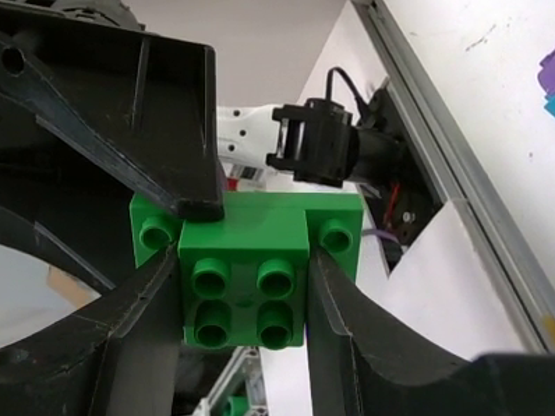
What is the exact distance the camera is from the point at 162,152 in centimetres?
14.7

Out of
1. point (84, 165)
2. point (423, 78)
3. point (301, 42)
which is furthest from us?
point (301, 42)

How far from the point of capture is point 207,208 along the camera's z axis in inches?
5.46

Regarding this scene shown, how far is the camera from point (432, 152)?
563 mm

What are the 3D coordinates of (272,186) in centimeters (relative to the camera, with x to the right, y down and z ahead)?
(-0.9, -3.8, 94.1)

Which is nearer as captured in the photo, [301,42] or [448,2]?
[448,2]

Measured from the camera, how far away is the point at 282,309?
139 mm

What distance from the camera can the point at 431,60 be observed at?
593mm

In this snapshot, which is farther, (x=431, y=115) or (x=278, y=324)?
(x=431, y=115)

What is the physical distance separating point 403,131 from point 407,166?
0.129 feet

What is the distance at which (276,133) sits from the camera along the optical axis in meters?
0.549

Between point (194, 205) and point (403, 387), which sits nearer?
point (403, 387)

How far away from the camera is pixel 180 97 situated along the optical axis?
0.180 m

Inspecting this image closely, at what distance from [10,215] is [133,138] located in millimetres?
67

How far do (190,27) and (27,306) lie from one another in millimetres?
2174

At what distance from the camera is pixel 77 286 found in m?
0.827

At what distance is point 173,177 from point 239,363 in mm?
865

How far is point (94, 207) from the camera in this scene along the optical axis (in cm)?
19.5

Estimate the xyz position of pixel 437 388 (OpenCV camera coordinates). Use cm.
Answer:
(1.2, 1.4, 4.3)

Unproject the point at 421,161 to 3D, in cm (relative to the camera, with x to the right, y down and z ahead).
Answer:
(14.9, -4.9, 56.6)

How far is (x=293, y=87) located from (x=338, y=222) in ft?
2.522

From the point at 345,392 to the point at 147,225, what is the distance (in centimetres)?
8.7

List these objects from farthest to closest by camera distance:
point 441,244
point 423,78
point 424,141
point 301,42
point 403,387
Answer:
point 301,42 > point 423,78 > point 424,141 > point 441,244 > point 403,387
